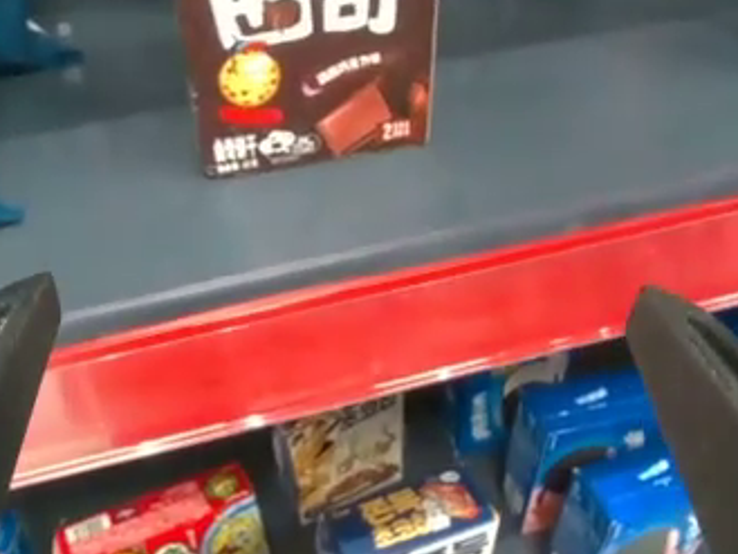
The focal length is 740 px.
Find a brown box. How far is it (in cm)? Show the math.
Location: (301, 5)
Opposite edges: (189, 56), (434, 56)
Apparent size = 434 - 189 = 245 px
True size ~ 9.4 cm
Distance = focal length * true size / apparent size = 740 * 9.4 / 245 = 28.4 cm
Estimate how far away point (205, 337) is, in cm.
25.4
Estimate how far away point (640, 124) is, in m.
0.316
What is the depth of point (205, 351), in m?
0.257
